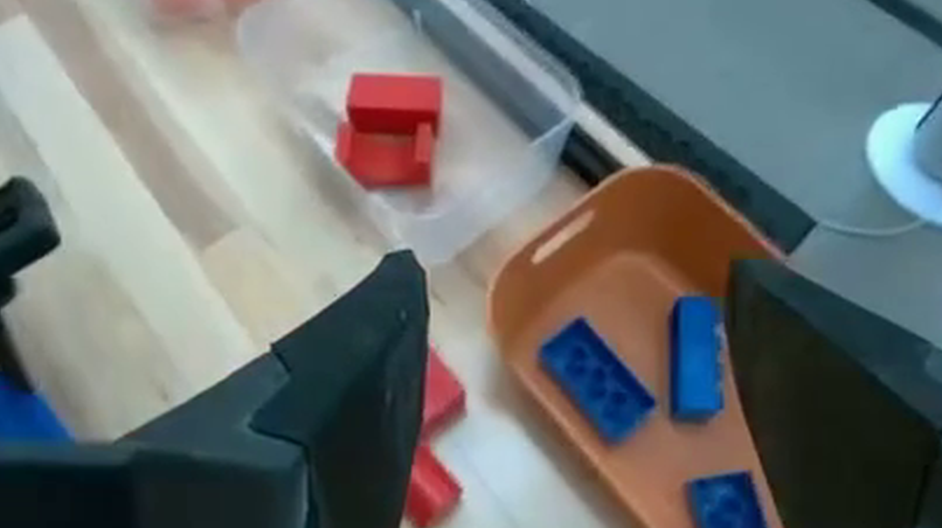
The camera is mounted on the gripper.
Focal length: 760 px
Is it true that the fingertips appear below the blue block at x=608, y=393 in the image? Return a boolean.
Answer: False
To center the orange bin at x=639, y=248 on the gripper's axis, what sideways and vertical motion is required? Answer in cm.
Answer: 7.6 cm right; 15.8 cm down
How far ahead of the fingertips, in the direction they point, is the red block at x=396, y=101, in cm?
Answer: 38.4 cm
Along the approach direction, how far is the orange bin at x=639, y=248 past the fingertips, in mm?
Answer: 324 mm
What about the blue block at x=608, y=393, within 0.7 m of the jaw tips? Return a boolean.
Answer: True
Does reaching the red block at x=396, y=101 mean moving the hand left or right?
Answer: Left
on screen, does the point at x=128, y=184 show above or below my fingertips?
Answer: Above
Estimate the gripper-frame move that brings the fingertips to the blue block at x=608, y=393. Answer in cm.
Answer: 4.9 cm right; 20.3 cm down; 24.2 cm forward
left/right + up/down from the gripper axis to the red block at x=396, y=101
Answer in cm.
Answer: 7.8 cm left; 8.1 cm down
